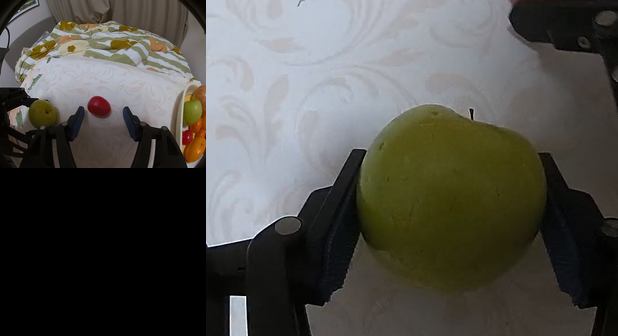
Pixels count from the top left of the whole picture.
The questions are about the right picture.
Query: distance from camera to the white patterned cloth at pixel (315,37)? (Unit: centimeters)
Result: 14.1 centimeters
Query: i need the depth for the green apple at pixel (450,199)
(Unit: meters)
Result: 0.079 meters
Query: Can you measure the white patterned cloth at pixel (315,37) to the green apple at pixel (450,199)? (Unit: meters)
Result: 0.100 meters
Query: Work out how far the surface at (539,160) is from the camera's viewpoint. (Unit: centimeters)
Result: 9.0 centimeters
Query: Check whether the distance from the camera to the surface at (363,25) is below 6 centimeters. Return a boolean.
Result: False
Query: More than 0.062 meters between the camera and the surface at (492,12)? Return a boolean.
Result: True
